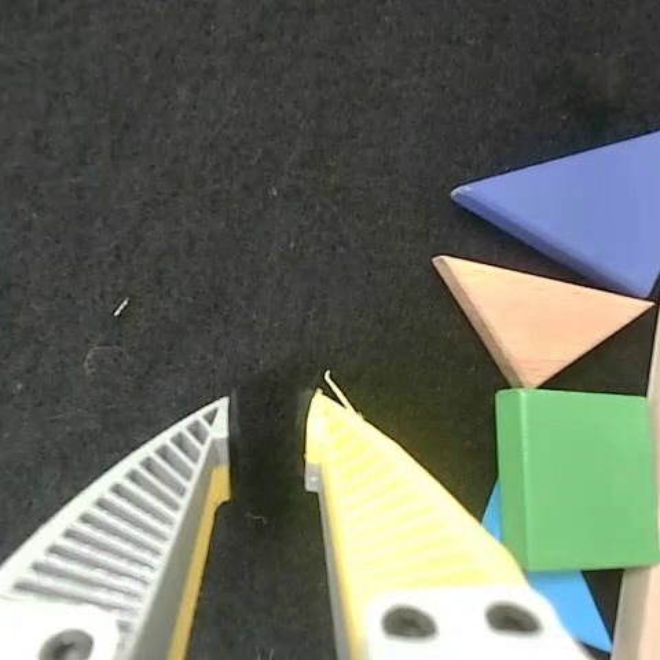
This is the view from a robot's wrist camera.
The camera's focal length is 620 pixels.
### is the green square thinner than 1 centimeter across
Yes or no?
no

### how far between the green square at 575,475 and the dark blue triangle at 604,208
roughly 5.8 centimeters

